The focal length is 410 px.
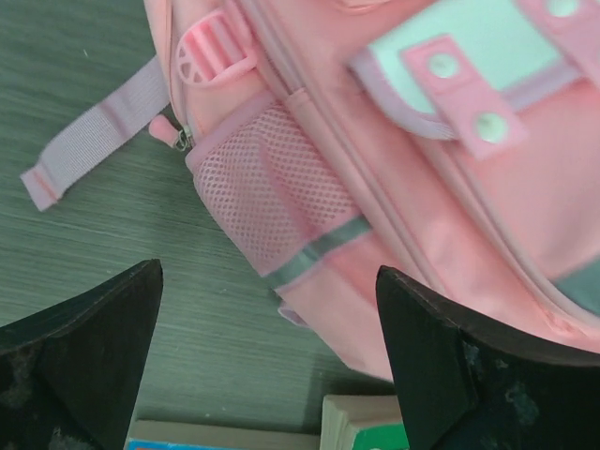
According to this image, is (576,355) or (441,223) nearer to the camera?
(576,355)

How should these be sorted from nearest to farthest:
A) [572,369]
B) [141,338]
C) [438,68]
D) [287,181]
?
[572,369], [141,338], [438,68], [287,181]

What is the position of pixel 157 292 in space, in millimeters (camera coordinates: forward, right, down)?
(143, -52, 25)

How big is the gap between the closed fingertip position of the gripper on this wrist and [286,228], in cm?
5.6

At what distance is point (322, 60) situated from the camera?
190 mm

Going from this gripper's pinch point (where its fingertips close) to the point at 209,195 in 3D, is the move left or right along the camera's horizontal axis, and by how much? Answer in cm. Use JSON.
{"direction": "left", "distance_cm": 3.6}

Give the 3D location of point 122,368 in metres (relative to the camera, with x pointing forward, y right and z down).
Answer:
(0.109, -0.049, 0.040)

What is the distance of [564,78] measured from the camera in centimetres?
17.4

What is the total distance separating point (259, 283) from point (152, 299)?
0.441ft

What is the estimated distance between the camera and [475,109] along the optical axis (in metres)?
0.17

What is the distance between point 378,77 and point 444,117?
34 mm

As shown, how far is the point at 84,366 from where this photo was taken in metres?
0.09

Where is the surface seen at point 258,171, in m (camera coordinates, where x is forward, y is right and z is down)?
(0.203, -0.021, -0.027)

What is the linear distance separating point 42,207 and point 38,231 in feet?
0.05

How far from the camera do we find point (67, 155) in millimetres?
230

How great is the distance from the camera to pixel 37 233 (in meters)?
0.24

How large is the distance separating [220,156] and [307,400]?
180 millimetres

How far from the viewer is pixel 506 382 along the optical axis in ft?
0.23

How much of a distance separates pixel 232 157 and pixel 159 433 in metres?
0.18

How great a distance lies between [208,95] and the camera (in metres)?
0.21

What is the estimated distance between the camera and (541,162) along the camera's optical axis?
0.18 m

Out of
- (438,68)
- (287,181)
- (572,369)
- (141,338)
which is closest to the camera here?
(572,369)

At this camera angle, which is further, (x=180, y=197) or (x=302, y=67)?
(x=180, y=197)

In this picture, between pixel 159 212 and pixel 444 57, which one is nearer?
pixel 444 57

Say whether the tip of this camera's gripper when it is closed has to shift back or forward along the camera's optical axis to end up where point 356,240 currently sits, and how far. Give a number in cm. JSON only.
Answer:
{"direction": "forward", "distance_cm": 5.0}

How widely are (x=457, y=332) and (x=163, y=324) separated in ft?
0.71

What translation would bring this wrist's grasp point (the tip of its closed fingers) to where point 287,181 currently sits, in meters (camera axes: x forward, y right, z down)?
(0.051, 0.006, -0.039)
